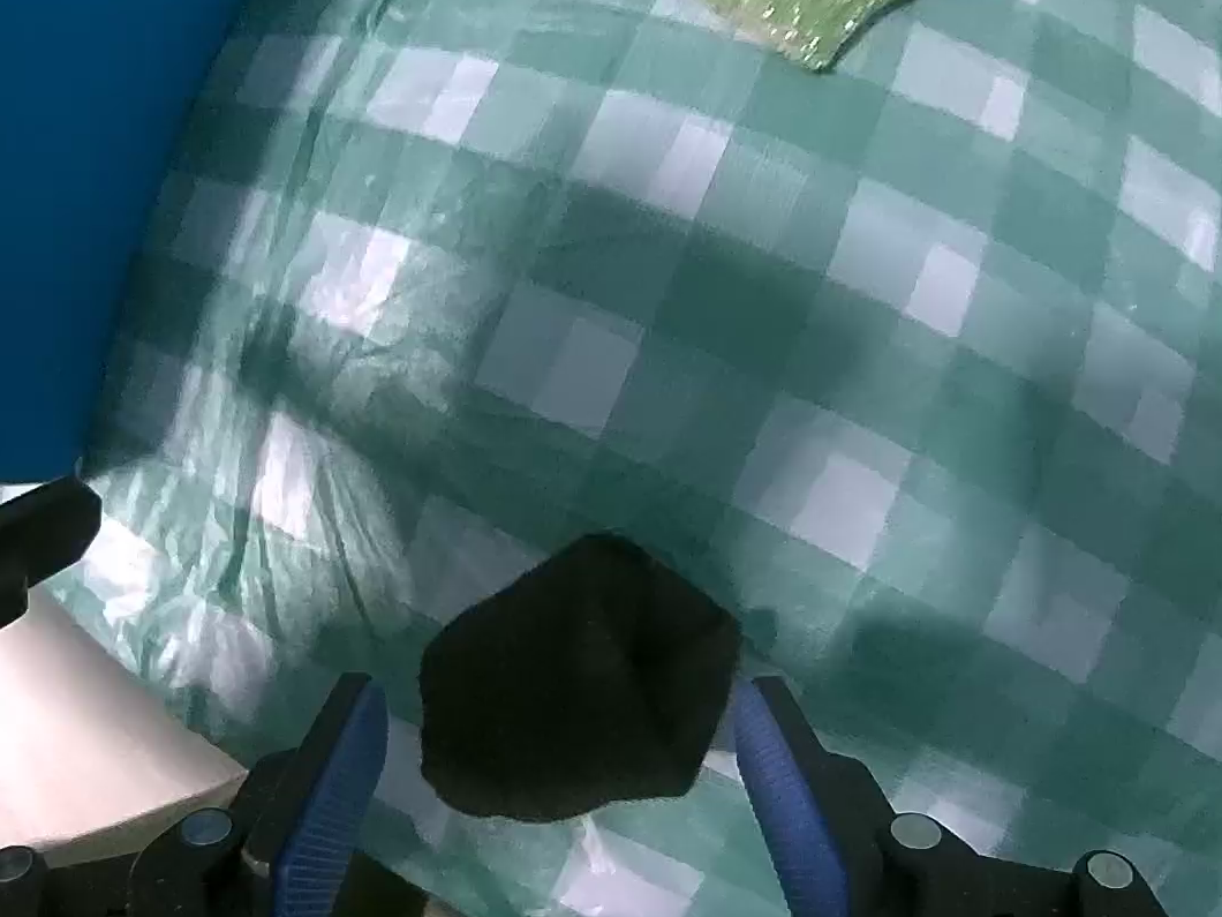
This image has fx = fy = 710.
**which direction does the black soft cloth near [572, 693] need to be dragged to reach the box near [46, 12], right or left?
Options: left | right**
left

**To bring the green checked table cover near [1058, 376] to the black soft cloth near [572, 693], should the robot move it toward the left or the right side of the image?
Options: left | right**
left

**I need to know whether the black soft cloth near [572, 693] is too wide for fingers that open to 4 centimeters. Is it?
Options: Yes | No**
Yes

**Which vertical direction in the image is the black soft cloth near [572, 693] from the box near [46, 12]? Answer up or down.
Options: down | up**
down

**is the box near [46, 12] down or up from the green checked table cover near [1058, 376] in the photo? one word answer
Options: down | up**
up

